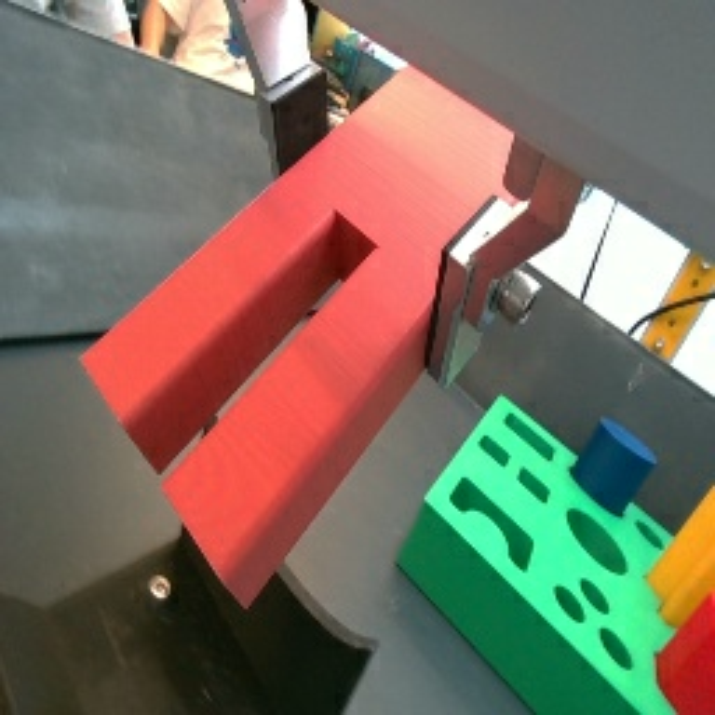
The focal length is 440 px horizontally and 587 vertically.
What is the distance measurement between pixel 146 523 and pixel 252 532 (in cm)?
19.8

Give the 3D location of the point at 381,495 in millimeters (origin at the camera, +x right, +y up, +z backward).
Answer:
(27, -88, -370)

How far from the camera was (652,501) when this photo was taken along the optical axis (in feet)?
1.55

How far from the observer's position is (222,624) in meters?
0.23

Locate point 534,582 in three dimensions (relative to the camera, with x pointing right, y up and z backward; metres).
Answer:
(0.124, -0.113, -0.289)

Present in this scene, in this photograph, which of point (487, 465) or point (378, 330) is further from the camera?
point (487, 465)

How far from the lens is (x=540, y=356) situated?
54.1 centimetres

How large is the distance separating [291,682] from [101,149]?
0.36 m

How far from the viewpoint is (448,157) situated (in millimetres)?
144

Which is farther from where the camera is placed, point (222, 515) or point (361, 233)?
point (361, 233)

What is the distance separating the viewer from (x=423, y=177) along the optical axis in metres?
0.14

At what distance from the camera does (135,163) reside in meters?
0.40

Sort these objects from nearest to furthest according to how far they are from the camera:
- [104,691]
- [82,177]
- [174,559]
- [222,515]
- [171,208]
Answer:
[222,515] < [104,691] < [174,559] < [82,177] < [171,208]

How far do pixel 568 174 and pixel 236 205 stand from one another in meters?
0.44

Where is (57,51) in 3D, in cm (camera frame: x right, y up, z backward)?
(-24.6, 19.3, -36.3)

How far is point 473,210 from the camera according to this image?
134 mm

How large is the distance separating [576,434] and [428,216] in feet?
1.52

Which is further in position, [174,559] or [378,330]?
[174,559]

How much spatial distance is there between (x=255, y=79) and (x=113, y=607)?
0.20 metres

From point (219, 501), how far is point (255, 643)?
0.479 feet

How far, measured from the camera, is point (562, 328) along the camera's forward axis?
0.53 meters

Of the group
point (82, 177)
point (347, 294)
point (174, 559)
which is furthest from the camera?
point (82, 177)

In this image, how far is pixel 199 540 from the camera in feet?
0.31
